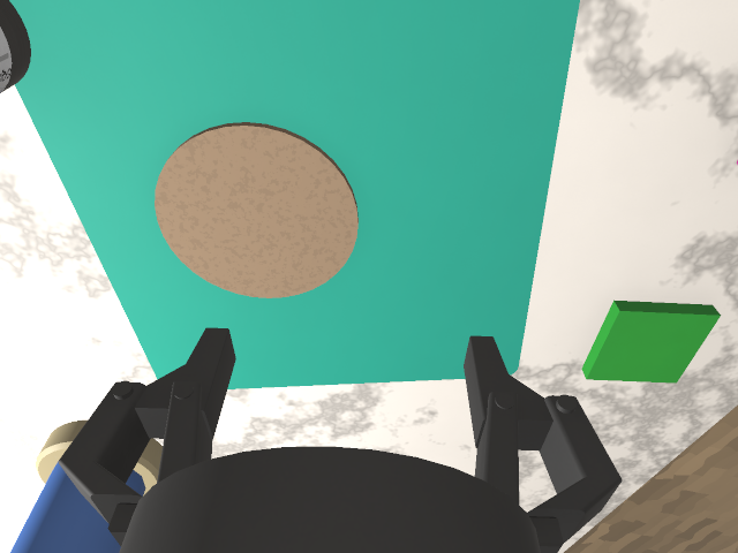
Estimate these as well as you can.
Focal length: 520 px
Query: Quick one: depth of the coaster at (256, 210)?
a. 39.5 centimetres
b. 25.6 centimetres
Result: b. 25.6 centimetres
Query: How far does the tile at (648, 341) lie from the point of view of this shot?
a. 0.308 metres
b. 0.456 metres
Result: a. 0.308 metres
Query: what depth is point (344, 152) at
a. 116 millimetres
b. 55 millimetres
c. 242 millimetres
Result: c. 242 millimetres
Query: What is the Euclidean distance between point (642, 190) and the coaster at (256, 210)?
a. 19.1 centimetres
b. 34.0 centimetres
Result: a. 19.1 centimetres
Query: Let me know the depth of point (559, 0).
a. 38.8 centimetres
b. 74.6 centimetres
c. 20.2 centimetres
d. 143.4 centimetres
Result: c. 20.2 centimetres
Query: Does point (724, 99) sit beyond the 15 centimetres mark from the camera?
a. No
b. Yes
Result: b. Yes
